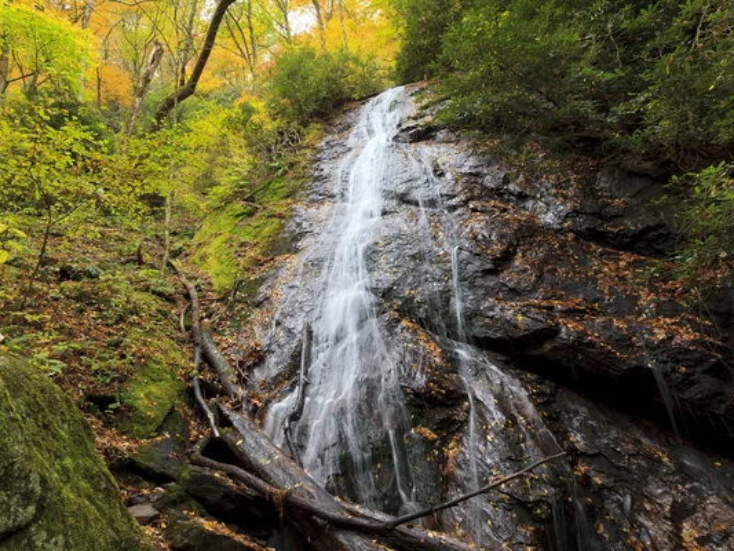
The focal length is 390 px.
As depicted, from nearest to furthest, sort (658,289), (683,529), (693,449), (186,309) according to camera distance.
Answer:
(683,529)
(693,449)
(658,289)
(186,309)

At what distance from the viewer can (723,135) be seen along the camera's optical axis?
4697 millimetres

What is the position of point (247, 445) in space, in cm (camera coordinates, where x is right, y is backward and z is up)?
(-131, -423, -185)

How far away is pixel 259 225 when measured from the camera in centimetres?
936

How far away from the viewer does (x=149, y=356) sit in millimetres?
5086

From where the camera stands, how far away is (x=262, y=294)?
24.0 feet

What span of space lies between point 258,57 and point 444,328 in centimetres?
2161

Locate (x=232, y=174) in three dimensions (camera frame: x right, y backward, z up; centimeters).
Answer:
(-414, -1187, 309)

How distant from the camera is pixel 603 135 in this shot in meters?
7.41

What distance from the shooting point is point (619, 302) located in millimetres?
5905

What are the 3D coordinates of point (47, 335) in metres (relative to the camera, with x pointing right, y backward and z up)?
(-3.52, -4.18, -0.66)

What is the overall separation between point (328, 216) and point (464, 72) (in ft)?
13.0

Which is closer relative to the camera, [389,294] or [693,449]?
[693,449]

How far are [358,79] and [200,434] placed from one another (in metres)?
12.5

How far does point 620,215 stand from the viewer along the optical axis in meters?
7.07

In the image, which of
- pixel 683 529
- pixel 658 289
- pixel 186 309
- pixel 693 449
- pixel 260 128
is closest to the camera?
pixel 683 529

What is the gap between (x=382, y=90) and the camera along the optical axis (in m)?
14.4

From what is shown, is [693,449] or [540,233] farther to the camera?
[540,233]

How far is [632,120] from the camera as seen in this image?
282 inches

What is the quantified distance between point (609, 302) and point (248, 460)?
5355 mm

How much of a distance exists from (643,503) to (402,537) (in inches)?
111

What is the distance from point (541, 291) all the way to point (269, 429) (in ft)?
14.7

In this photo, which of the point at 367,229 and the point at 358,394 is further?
the point at 367,229
